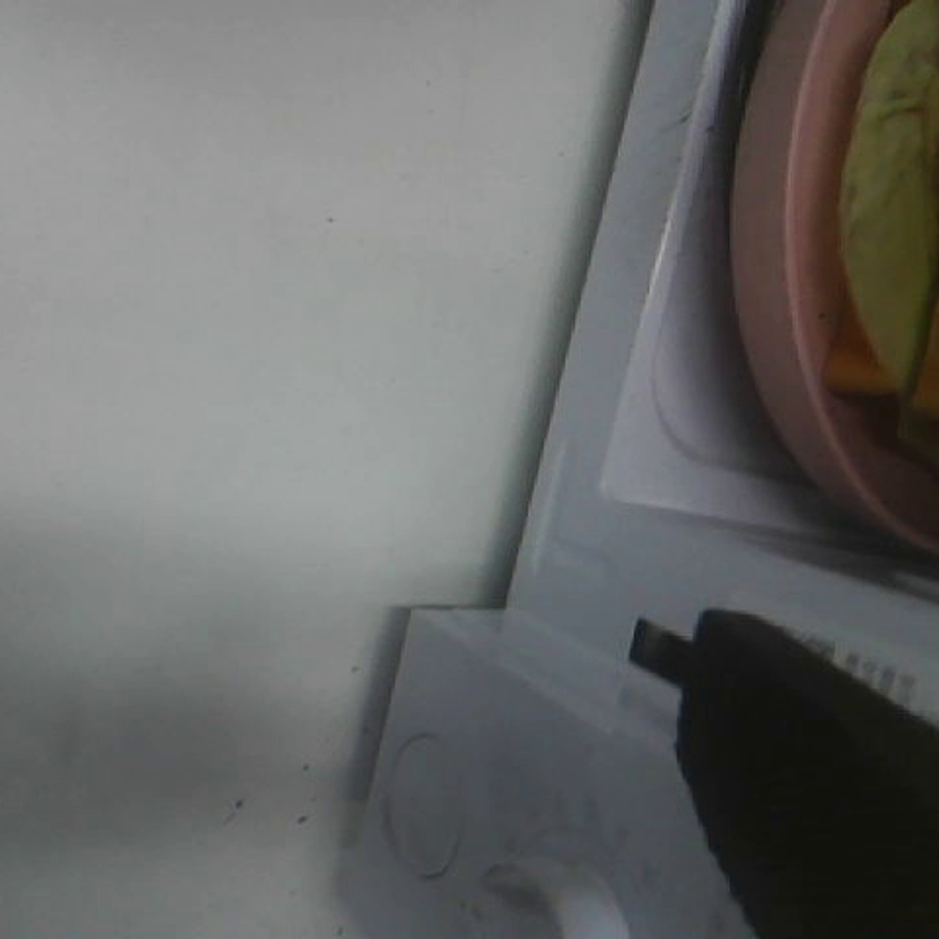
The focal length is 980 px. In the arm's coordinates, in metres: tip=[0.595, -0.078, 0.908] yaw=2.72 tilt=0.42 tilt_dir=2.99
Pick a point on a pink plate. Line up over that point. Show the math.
Pink plate: at (804, 96)
Where the gripper would land: (85, 410)
Offset right in the picture ≈ 0.157 m
Offset up in the picture ≈ 0.080 m
Picture right, in the arm's axes = (cos(yaw), sin(yaw)) = (cos(2.72), sin(2.72)) = (-0.912, 0.409)
Picture up, in the arm's axes = (-sin(yaw), cos(yaw)) = (-0.409, -0.912)
Move = offset right × picture right + offset up × picture up = 0.157 × (-0.912, 0.409) + 0.080 × (-0.409, -0.912) = (-0.176, -0.009) m
Goal = tip + move = (0.595, -0.078) + (-0.176, -0.009) = (0.419, -0.087) m
Distance to move = √((-0.176)² + (-0.009)²) = 0.176 m
Lined up to begin with (within 0.02 m)? 0.176 ≥ 0.02, so no
